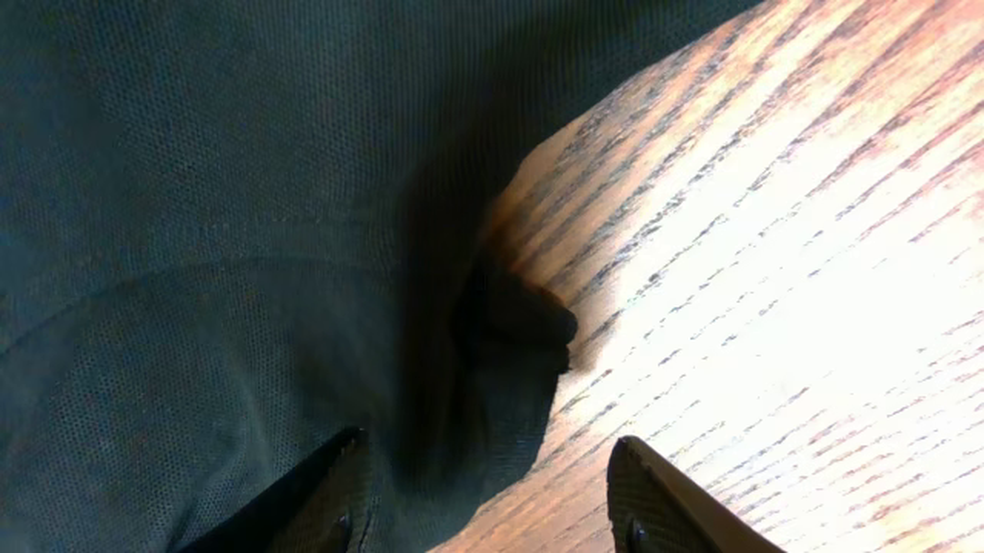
Please estimate how far the dark fabric at 265,151 lies ahead of the gripper tips along its pointing axis. No need to be exact.
Answer: 1 inch
which direction should the robot hand go, and how much, to face the dark fabric at 265,151 straight on
No need to be exact.
Answer: left 2 inches, up 2 inches
